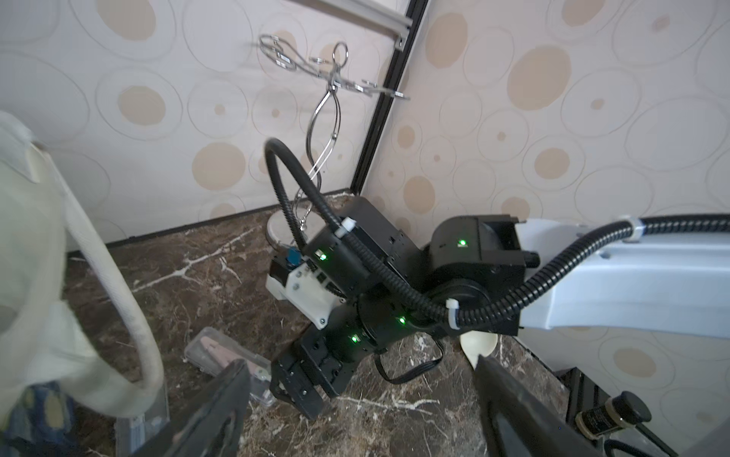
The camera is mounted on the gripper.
What's the 3D distance point (x=443, y=437) to point (x=377, y=122)?
Answer:
about 69.4cm
At what distance from the camera does point (x=443, y=437) appear?
Answer:
about 38.2cm
Is point (x=377, y=122) nearer to the camera than point (x=72, y=146), or the other way round?
Answer:
point (x=72, y=146)
Guess how far point (x=297, y=300) is from the lens.
Answer:
about 27.7cm
Need the closer of point (x=163, y=114) and point (x=454, y=106) to the camera.
Answer:
point (x=163, y=114)
dist point (x=454, y=106) to point (x=313, y=341)?
Answer:
about 59.0cm
the depth at point (x=313, y=341)?
Answer:
about 25.8cm
